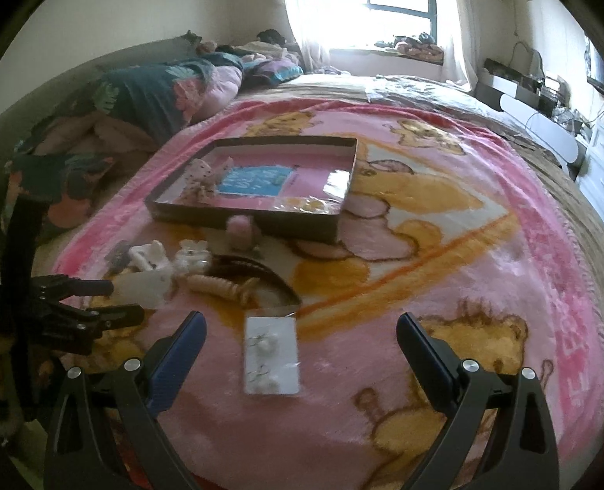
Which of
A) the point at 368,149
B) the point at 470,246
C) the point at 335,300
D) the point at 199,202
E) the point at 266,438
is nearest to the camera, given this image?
the point at 266,438

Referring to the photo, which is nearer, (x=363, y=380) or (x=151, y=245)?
(x=363, y=380)

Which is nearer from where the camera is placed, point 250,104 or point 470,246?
point 470,246

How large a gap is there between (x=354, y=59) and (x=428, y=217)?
2.768m

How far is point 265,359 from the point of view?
16.3 cm

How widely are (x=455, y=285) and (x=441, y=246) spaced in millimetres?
56

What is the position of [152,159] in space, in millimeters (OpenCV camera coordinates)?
(-385, -223, 499)

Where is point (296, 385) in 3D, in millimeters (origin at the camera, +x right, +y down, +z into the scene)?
(-4, 102, 153)

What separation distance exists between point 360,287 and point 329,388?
10.1cm

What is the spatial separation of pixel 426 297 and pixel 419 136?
0.447m

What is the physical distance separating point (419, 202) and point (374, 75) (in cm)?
269.7

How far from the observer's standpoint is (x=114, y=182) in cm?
52.0

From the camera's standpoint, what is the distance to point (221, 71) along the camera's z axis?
2.743 feet

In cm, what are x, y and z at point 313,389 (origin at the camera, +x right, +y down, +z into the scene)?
(0.9, 10.7, 15.4)

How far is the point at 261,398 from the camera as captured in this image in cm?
15.1

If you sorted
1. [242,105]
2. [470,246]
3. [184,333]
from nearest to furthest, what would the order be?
[184,333]
[470,246]
[242,105]

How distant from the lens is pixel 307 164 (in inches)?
15.63

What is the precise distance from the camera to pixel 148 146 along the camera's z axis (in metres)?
0.567

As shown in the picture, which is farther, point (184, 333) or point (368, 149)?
point (368, 149)

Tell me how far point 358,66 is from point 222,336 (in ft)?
9.665

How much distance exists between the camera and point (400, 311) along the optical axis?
0.649 ft

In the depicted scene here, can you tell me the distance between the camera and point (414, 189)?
0.332 meters

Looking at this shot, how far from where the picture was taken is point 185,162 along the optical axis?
39.8 cm
